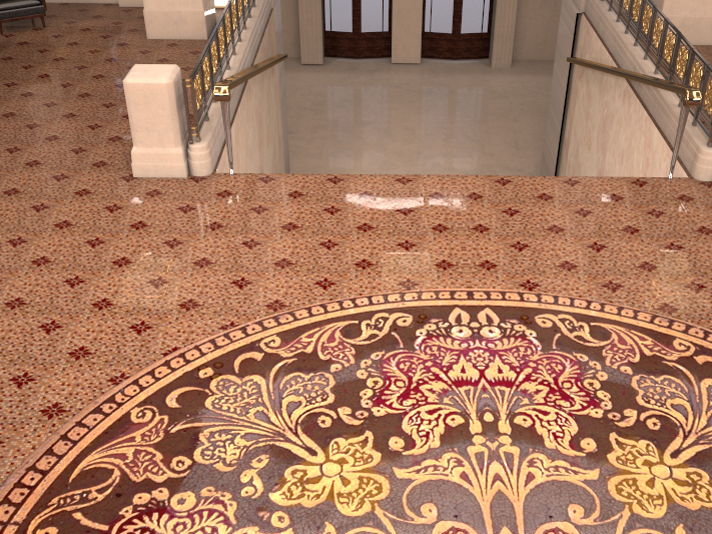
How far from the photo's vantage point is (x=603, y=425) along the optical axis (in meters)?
4.77

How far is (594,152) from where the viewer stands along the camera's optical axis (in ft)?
35.4

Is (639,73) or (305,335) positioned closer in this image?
(305,335)

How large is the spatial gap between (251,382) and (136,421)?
2.26 feet

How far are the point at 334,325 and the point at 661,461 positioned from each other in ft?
7.10

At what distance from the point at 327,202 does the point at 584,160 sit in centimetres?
531

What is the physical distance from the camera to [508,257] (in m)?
6.33

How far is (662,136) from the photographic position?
26.9 ft

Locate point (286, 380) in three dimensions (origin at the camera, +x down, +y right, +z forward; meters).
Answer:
(0.66, -0.40, 5.14)

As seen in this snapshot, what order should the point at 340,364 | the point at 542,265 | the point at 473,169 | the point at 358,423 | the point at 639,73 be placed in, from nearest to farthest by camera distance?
the point at 358,423
the point at 340,364
the point at 542,265
the point at 639,73
the point at 473,169

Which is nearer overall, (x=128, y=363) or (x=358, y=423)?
(x=358, y=423)

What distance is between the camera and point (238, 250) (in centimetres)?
643

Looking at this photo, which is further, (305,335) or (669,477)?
(305,335)

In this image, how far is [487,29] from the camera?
19110mm

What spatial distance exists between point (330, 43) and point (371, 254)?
1378cm

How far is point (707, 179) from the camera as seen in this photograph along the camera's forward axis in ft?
24.2

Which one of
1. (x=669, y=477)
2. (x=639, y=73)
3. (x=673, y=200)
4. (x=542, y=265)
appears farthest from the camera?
(x=639, y=73)

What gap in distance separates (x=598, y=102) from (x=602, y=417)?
6639 mm

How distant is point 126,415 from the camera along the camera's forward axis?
4.88m

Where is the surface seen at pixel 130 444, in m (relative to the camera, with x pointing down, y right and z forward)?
(0.95, -1.20, 4.68)

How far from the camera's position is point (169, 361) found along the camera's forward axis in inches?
209

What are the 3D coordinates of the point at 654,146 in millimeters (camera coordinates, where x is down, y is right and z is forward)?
(-1132, 2827, 8428)

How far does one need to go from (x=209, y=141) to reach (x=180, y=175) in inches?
14.7
